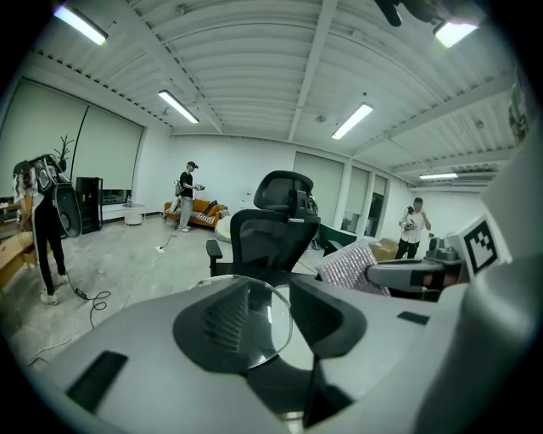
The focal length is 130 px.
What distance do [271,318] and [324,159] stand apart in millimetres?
4189

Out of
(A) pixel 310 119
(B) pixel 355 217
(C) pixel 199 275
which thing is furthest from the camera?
(B) pixel 355 217

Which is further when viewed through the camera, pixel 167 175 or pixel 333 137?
pixel 167 175

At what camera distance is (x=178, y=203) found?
109.01 inches

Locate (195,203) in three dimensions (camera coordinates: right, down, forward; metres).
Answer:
(-2.106, -0.348, 3.265)

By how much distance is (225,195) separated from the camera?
3580 millimetres

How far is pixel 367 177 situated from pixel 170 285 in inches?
214.87

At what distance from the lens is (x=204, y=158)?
3.427m

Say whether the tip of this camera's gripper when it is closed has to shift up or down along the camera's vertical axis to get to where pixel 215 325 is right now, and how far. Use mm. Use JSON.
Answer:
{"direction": "down", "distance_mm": 27}

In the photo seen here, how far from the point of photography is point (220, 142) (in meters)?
3.395

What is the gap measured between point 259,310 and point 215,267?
1.867ft

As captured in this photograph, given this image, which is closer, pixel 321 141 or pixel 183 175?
pixel 183 175

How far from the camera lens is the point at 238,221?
0.487 m

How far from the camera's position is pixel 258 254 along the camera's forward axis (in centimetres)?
63.0

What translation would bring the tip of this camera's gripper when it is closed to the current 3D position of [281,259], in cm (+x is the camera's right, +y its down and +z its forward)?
(5.5, 21.3, 64.4)

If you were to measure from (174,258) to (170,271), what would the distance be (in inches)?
14.06

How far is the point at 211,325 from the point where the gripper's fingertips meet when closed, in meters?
0.069

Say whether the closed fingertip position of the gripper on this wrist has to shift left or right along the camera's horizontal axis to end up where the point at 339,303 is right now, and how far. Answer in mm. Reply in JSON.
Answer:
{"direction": "right", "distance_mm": 30}

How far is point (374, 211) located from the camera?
3.707 metres

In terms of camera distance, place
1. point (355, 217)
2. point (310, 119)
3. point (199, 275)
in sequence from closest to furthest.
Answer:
point (199, 275) → point (310, 119) → point (355, 217)

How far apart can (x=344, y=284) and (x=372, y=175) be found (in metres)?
4.926

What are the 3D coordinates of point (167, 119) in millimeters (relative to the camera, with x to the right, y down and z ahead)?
(-2995, -2803, 2553)

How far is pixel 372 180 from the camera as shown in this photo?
351.6 cm

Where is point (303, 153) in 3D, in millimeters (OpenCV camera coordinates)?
(970, -1877, 3544)

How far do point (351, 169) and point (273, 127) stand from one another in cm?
271.4

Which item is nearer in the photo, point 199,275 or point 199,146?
point 199,275

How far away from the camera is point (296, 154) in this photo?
11.634 feet
